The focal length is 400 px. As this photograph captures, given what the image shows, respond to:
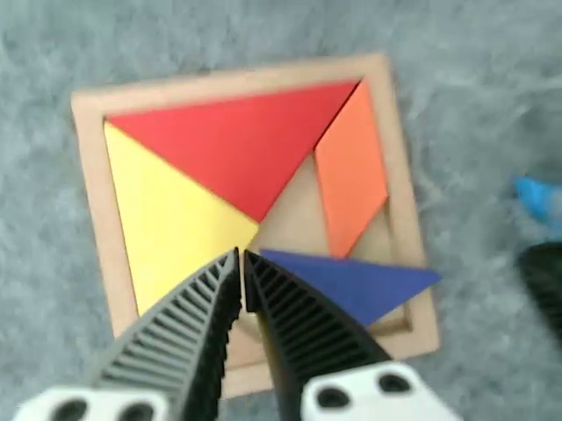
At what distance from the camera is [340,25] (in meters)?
0.168

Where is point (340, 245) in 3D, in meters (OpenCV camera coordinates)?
(0.024, 0.013, 0.153)

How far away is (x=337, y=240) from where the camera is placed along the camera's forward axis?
15.3 cm

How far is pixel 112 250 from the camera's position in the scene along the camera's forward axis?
0.145m

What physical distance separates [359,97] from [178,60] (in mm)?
74

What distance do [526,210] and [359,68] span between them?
9.0cm

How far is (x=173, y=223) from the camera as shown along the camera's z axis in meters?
0.147

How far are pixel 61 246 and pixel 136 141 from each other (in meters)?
0.050

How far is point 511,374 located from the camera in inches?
6.51

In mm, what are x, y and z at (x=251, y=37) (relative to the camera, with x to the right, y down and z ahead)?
(-11, -72, 164)

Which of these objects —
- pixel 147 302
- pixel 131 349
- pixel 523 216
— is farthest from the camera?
pixel 523 216

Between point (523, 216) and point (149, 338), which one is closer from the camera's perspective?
point (149, 338)

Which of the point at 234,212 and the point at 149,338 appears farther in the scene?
the point at 234,212

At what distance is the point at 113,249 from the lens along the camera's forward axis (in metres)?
0.145

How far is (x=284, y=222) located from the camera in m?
0.158

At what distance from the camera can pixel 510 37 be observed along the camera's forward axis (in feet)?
0.567

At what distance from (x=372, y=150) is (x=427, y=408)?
0.105m
